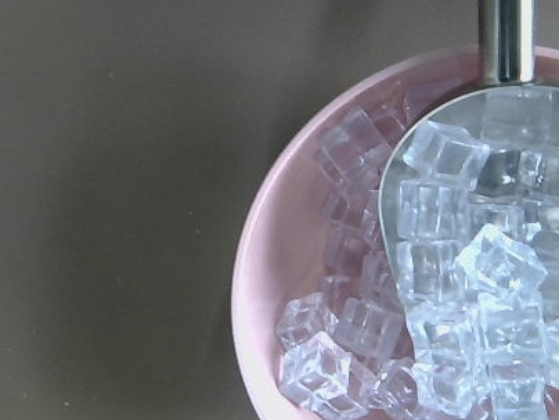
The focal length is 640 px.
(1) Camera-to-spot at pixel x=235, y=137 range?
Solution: About 33.8 centimeters.
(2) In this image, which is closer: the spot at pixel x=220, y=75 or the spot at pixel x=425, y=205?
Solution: The spot at pixel x=425, y=205.
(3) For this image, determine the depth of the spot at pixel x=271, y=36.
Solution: About 33.1 centimeters.
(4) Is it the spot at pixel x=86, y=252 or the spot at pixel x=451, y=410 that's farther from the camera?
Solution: The spot at pixel x=86, y=252.
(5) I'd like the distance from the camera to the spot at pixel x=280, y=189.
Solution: About 25.5 centimeters.
